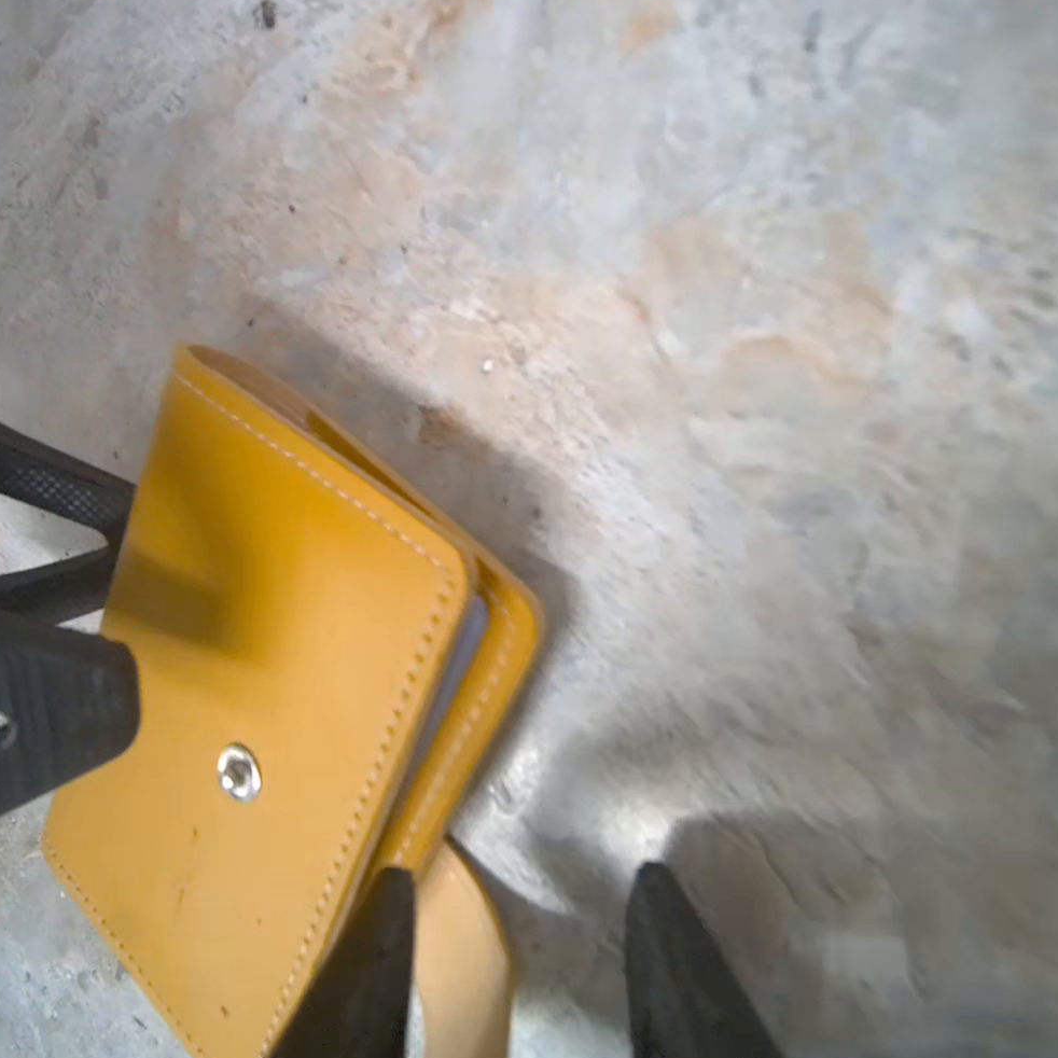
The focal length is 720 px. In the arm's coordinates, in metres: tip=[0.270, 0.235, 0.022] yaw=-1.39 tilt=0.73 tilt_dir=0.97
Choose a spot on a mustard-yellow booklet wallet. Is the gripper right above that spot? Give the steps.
Mustard-yellow booklet wallet: pixel (326, 630)
Where the gripper would land: (563, 858)
Gap right in the picture ≈ -0.025 m
Gap up in the picture ≈ 0.031 m
Picture right, in the arm's axes = (cos(yaw), sin(yaw)) = (cos(-1.39), sin(-1.39)) = (0.180, -0.984)
Picture up, in the arm's axes = (-sin(yaw), cos(yaw)) = (0.984, 0.180)
Move = gap right × picture right + gap up × picture up = -0.025 × (0.180, -0.984) + 0.031 × (0.984, 0.180) = (0.026, 0.030) m
Target = tip + move = (0.270, 0.235) + (0.026, 0.030) = (0.296, 0.265) m
Distance to move = √(0.026² + 0.030²) = 0.040 m
Lined up (within 0.02 m)? 0.040 ≥ 0.02, so no
